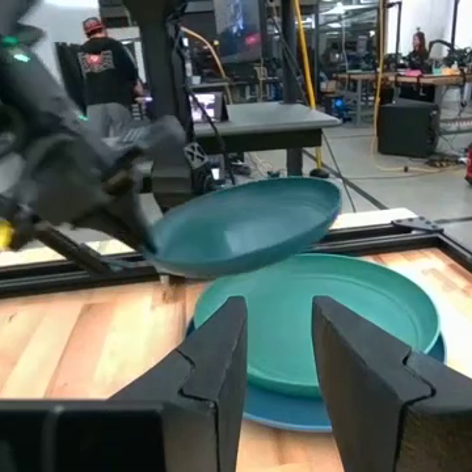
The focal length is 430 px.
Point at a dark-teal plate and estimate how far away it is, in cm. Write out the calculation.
Pixel: (248, 223)
Opposite edges: (145, 254), (341, 202)
Size in pixels = √((341 - 145)² + (254 - 202)²) = 203 px
Actual size ≈ 18.9 cm
Depth = focal length · actual size / size in pixels = 430 · 18.9 / 203 = 40.0 cm
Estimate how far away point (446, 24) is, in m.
4.659
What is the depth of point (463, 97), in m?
4.259
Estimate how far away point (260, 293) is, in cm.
52.0
